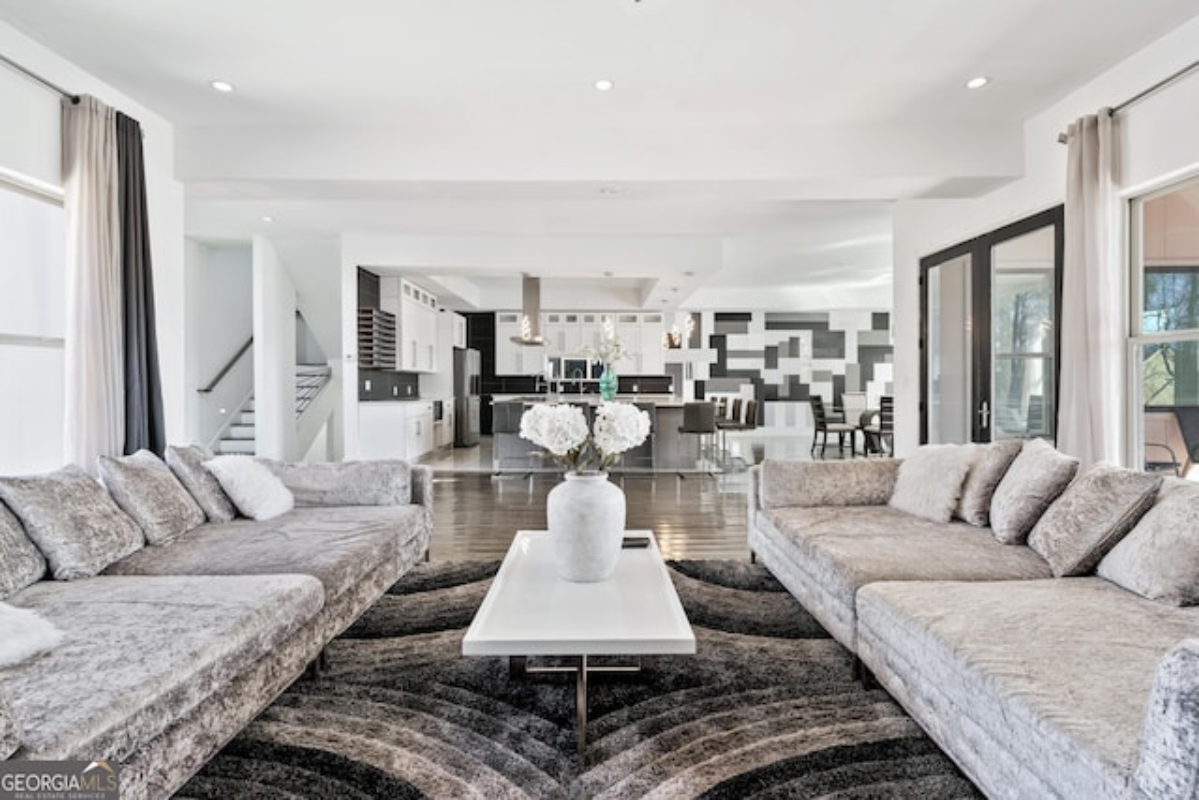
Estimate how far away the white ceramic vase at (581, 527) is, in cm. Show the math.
Endpoints: (586, 473), (586, 583)
Real span ≈ 39.0 cm
Span in pixels = 583 − 473 = 110 px
Focal length ≈ 650 px
Distance = focal length × real span ÷ span in pixels = 650 × 39.0 ÷ 110 = 230.5 cm
